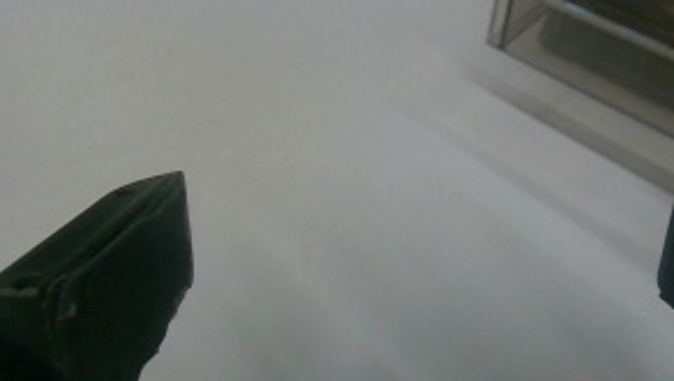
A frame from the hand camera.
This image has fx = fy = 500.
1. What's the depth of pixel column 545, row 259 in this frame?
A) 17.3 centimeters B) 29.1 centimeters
A
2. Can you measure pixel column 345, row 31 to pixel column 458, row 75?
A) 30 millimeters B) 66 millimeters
B
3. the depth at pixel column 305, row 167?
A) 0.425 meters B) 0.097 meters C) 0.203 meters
C
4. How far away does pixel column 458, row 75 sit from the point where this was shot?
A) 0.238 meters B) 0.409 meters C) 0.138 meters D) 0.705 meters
A
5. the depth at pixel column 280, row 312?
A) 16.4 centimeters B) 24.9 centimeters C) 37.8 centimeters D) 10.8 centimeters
A
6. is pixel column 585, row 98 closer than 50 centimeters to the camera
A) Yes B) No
A
